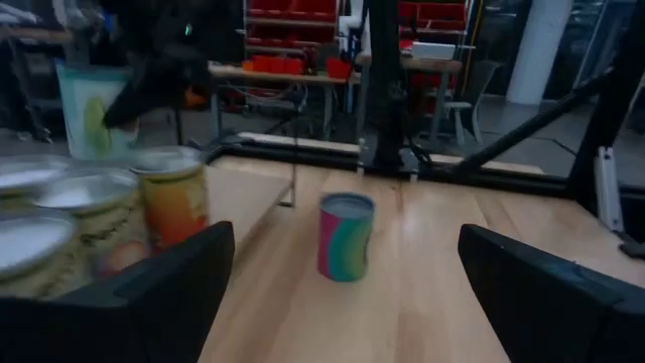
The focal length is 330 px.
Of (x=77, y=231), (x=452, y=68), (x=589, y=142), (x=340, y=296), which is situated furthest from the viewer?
(x=452, y=68)

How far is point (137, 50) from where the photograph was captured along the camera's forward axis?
0.294m

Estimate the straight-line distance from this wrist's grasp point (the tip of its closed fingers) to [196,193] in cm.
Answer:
22.0

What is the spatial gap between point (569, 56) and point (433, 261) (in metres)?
5.555

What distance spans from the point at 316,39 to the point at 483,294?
369.9 cm

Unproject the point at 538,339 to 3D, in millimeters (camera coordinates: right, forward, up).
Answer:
(50, 76, -36)

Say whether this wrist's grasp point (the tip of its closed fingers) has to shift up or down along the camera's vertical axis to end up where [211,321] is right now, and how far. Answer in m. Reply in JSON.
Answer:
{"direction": "down", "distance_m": 0.019}

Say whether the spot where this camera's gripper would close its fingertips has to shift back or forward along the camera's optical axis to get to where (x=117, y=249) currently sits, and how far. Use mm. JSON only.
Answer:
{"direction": "forward", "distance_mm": 137}

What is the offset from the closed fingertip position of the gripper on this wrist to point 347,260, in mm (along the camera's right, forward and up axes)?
(15, 253, -65)

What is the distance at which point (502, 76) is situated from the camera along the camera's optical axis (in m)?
4.602

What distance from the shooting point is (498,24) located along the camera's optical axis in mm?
4391

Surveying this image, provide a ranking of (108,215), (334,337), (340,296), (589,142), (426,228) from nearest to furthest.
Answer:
(108,215) < (334,337) < (340,296) < (426,228) < (589,142)

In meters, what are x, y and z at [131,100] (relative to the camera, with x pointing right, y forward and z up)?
(-0.178, 0.299, 0.078)

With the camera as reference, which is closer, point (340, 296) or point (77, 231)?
point (77, 231)

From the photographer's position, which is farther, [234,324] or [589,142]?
[589,142]

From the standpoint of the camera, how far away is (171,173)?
0.274m

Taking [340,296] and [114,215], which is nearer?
[114,215]

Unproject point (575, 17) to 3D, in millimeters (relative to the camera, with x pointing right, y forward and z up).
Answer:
(3370, 4326, 2238)

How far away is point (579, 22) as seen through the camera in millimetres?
4336

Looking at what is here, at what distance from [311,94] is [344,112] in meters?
0.391

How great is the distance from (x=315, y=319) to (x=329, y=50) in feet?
9.374

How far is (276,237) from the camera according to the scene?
454 mm

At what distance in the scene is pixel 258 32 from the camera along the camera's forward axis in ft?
11.786

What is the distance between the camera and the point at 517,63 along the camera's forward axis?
4499mm

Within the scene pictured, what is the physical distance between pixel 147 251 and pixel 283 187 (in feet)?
0.816

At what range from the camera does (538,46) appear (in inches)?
170.95

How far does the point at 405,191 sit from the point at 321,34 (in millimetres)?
3223
